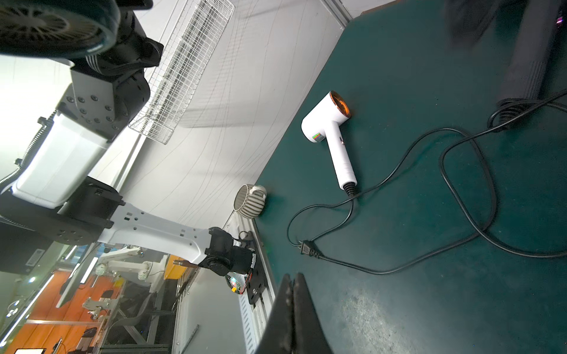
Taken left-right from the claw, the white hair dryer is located 8.9 cm right.
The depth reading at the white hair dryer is 47.3 cm.
